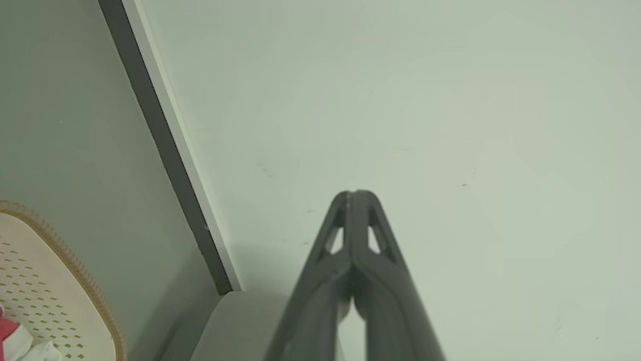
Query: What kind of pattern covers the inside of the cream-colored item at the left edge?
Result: Rows of small holes
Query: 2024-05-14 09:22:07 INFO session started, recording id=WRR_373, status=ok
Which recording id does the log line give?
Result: The recording id is WRR_373.
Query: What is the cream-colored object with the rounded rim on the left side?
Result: A basket
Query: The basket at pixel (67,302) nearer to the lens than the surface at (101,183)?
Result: Yes.
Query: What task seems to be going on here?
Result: It's unclear, but the gripper is closed and not visibly handling anything.
